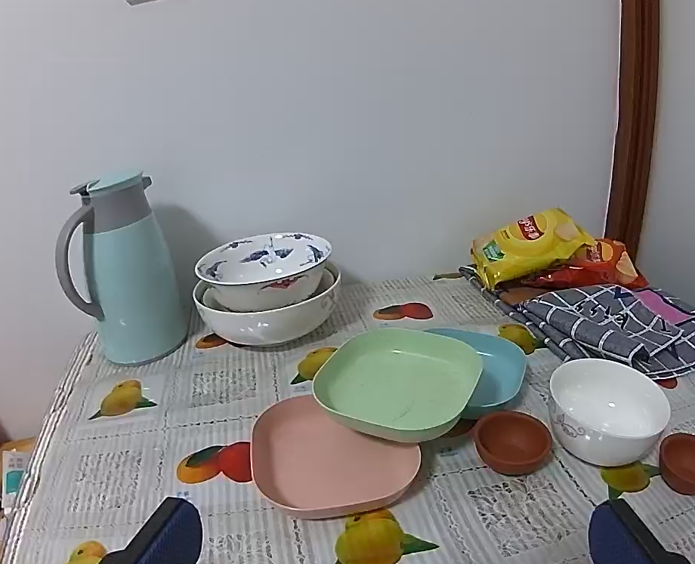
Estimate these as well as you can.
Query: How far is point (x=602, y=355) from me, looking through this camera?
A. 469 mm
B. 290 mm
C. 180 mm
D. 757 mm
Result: A. 469 mm
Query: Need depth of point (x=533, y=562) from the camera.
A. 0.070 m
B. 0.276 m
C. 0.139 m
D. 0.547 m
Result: B. 0.276 m
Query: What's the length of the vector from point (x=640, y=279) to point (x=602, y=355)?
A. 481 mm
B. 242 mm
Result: B. 242 mm
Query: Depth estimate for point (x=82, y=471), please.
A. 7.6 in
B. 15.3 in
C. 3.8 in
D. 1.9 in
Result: B. 15.3 in
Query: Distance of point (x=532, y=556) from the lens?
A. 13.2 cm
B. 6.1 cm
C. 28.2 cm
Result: C. 28.2 cm
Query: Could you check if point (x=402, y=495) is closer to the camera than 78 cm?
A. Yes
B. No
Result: A. Yes
